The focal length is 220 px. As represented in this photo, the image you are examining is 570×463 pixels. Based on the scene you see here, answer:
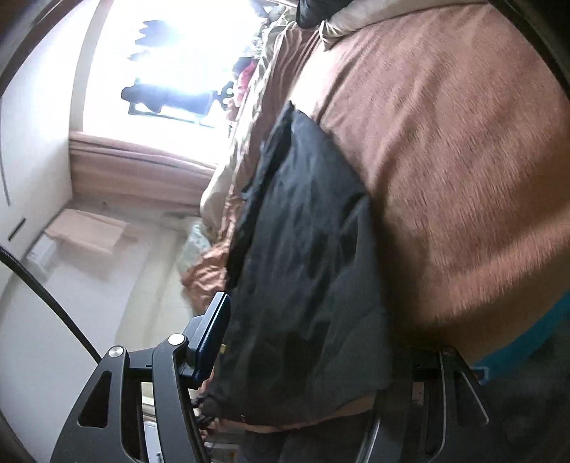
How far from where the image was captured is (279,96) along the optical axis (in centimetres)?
63.8

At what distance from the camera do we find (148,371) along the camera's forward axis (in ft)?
0.21

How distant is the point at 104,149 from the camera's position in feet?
4.19
